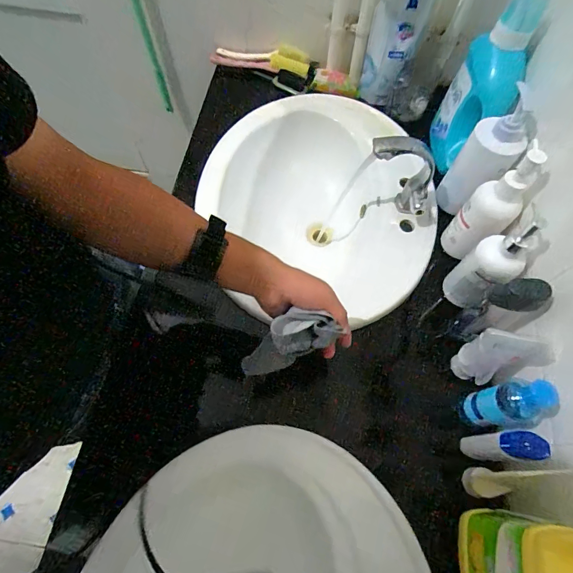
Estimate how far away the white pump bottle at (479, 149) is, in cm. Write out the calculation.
Edge pixels: (526, 111), (437, 202)
Actual size ~ 21.9 cm
Size in pixels = sqrt((526 - 437)**2 + (202 - 111)**2) = 127 px
Focal length ~ 360 px
Depth = focal length * actual size / size in pixels = 360 * 21.9 / 127 = 62.1 cm
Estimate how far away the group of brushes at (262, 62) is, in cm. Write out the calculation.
Edge pixels: (215, 50), (310, 65)
Actual size ~ 23.2 cm
Size in pixels = sqrt((310 - 215)**2 + (65 - 50)**2) = 96 px
Depth = focal length * actual size / size in pixels = 360 * 23.2 / 96 = 87.0 cm
